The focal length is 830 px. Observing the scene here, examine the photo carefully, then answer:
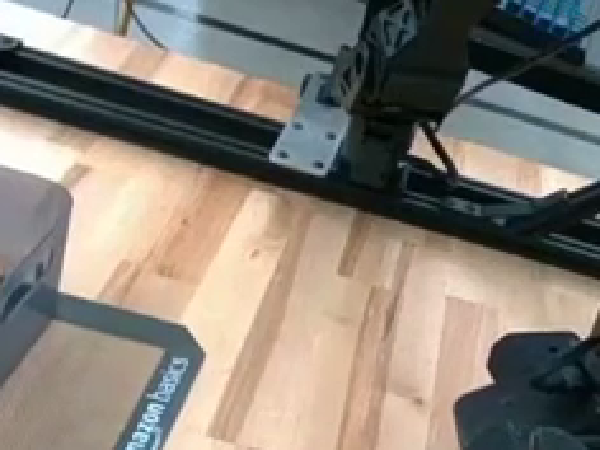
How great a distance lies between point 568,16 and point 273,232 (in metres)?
0.503

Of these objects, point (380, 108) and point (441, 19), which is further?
point (380, 108)

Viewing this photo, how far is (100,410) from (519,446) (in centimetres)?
42.8

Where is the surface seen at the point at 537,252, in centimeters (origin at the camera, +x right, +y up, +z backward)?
(20.4, -2.3, -69.2)

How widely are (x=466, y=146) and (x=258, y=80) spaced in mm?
218

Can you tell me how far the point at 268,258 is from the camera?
0.633 m

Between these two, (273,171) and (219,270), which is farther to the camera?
(273,171)

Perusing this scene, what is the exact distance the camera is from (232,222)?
66.1 centimetres

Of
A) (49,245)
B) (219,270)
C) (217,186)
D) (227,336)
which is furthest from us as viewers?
(217,186)

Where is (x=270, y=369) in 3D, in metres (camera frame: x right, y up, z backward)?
(-0.018, -0.094, -0.538)

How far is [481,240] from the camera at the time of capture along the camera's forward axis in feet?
2.284

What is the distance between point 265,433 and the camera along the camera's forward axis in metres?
0.494

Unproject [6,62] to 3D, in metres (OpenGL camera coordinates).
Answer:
(-0.242, 0.134, -0.768)

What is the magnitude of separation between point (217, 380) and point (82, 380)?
7.8cm

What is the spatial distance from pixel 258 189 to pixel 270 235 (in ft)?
0.199

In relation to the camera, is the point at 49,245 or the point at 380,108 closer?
the point at 49,245

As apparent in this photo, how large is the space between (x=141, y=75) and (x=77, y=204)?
21.0 cm

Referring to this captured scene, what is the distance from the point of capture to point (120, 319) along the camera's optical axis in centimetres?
55.4

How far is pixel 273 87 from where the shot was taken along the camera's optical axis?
0.861 metres

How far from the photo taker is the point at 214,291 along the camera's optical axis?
1.944 ft

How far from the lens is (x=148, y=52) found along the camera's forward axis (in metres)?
0.856

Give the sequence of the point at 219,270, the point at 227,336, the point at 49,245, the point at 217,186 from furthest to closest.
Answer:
the point at 217,186 > the point at 219,270 > the point at 227,336 > the point at 49,245

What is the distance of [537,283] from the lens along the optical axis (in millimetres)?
667
